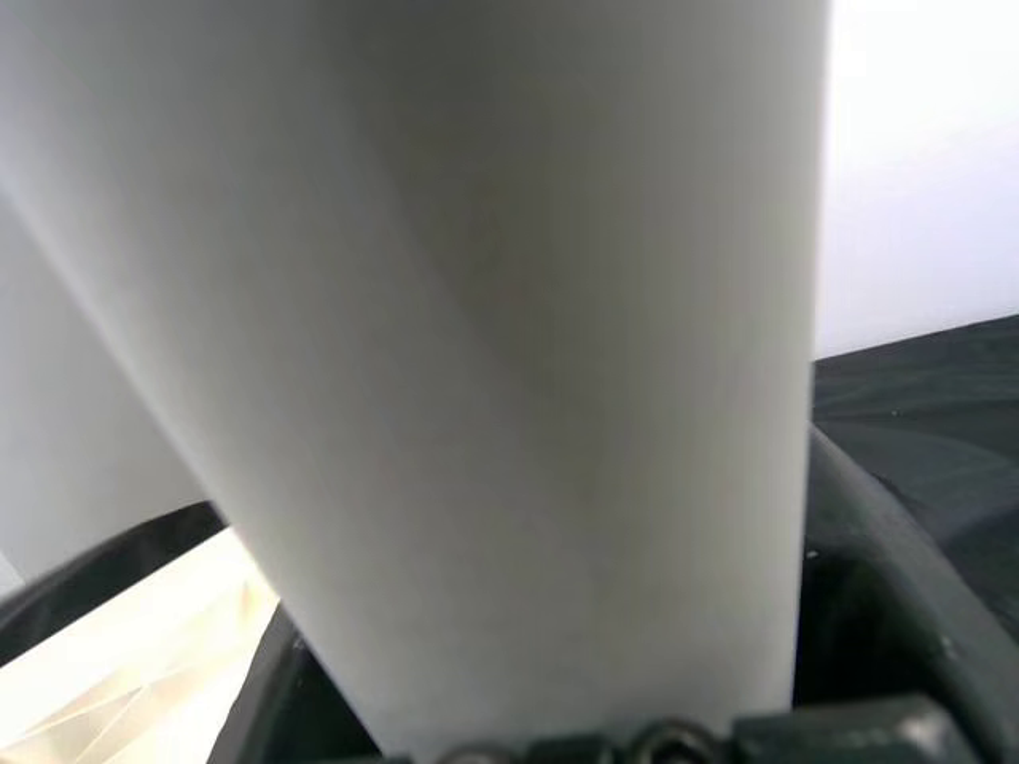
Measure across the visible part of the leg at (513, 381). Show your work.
True span ≈ 6.2 cm
Edges: (131, 381), (809, 381)
Apparent span = 809 - 131 = 678 px
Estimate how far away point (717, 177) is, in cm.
4.7
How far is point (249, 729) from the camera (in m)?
0.063
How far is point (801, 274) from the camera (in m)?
0.056
